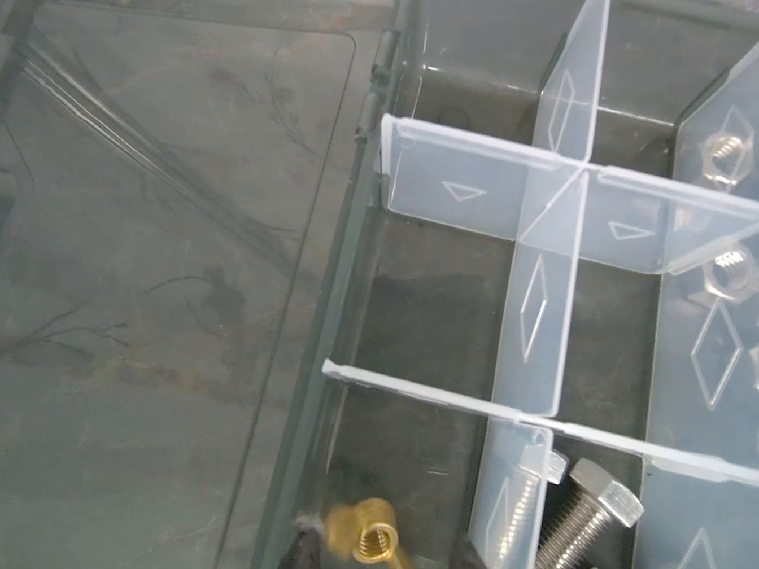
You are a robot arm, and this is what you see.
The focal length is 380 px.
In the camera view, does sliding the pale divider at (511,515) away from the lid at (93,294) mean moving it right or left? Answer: right
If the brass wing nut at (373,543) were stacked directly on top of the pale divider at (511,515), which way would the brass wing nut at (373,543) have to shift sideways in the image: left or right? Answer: right
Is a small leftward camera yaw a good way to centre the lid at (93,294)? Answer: yes
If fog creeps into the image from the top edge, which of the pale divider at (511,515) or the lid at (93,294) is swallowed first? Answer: the lid
